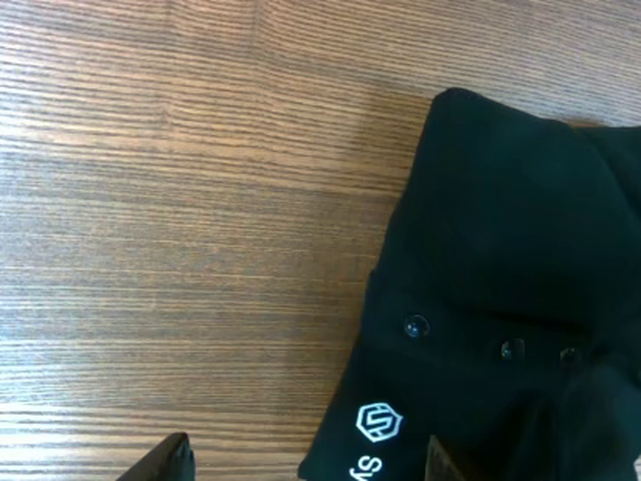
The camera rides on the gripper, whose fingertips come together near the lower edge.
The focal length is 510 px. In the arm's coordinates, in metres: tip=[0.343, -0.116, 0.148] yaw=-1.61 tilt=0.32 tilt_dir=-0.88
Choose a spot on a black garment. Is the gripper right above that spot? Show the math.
Black garment: pixel (581, 292)
Spot straight below the gripper: (233, 271)
Error right in the picture ≈ 0.161 m
Error up in the picture ≈ -0.007 m
Picture right, in the arm's axes = (cos(yaw), sin(yaw)) = (cos(-1.61), sin(-1.61)) = (-0.039, -0.999)
Picture up, in the arm's axes = (-sin(yaw), cos(yaw)) = (0.999, -0.039)
Move = error right × picture right + error up × picture up = 0.161 × (-0.039, -0.999) + (-0.007) × (0.999, -0.039) = (-0.013, -0.161) m
Goal = tip + move = (0.343, -0.116) + (-0.013, -0.161) = (0.330, -0.277) m
Distance to move = √((-0.013)² + (-0.161)²) = 0.162 m
Lined up (within 0.02 m)? 0.162 ≥ 0.02, so no
